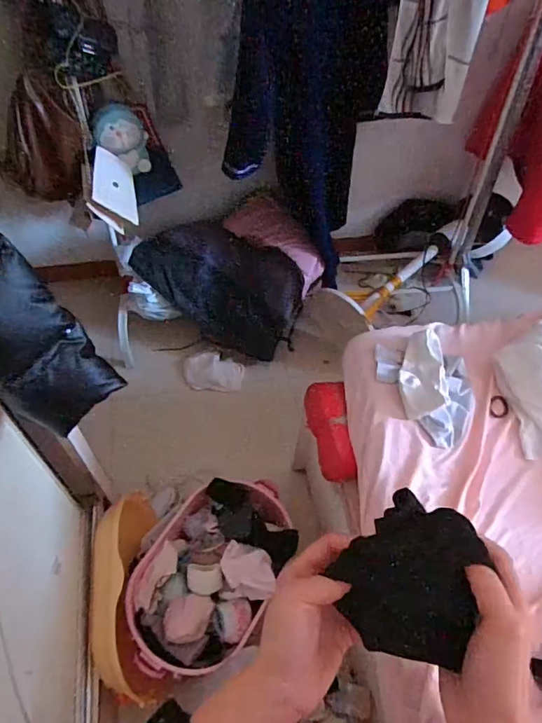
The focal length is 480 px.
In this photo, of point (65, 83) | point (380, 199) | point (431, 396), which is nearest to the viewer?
point (431, 396)

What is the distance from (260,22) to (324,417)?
3.988ft

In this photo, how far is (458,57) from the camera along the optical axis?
4.079ft

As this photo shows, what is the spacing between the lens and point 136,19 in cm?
129.8

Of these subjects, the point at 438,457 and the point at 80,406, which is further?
the point at 438,457

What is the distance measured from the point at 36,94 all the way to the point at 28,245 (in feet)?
1.370

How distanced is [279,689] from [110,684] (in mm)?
856

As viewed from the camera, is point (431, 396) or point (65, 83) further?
point (65, 83)

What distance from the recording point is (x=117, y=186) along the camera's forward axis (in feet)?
4.502

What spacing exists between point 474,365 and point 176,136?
1129 mm

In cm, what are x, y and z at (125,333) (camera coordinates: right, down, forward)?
(-50.2, -9.8, 166.8)

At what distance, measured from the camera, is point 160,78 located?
1407mm

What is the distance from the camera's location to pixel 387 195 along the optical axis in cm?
180.8

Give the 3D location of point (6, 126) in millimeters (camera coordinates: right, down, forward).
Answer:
(-691, -614, 1261)

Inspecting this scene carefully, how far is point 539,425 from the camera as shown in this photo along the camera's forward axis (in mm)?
898

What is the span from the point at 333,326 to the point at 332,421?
2.428 ft

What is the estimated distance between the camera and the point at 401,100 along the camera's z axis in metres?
1.385

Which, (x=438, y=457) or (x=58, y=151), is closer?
(x=438, y=457)

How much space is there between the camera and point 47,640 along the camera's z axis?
0.875 m

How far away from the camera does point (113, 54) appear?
1.305 m

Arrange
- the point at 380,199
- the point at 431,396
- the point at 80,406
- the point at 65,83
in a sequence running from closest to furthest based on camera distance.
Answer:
the point at 80,406 < the point at 431,396 < the point at 65,83 < the point at 380,199

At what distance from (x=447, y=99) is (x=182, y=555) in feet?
4.558

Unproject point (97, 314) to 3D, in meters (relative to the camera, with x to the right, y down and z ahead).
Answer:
(-0.584, -0.157, 1.626)
